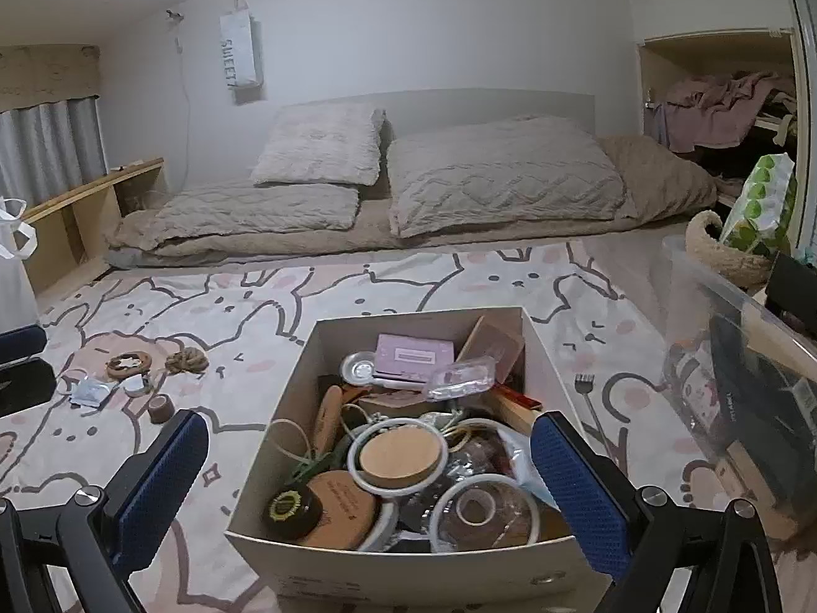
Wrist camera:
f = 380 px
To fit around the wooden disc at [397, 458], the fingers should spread 6.6 centimeters.
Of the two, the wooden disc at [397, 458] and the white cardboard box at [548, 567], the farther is the wooden disc.
